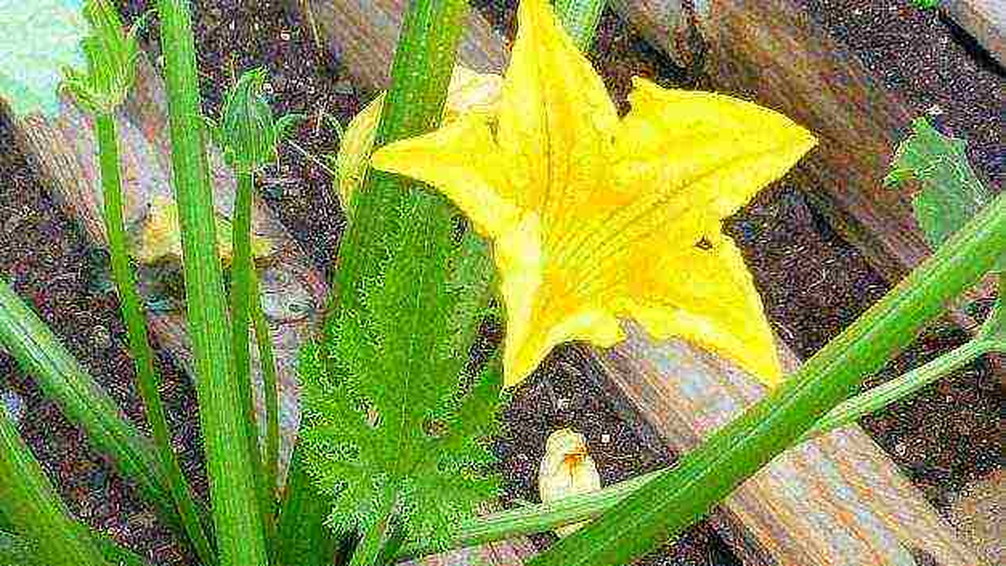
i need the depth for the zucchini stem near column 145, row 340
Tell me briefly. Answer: I'd say 971mm.
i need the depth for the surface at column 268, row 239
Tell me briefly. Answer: I'd say 1138mm.
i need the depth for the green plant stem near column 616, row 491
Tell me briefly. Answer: I'd say 955mm.
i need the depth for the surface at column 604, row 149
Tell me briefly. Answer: I'd say 729mm.
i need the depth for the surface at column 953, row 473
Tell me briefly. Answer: I'd say 1118mm.
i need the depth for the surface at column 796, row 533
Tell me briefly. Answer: I'd say 1070mm.
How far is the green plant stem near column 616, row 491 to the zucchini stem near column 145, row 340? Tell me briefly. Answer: Straight line: 212mm.
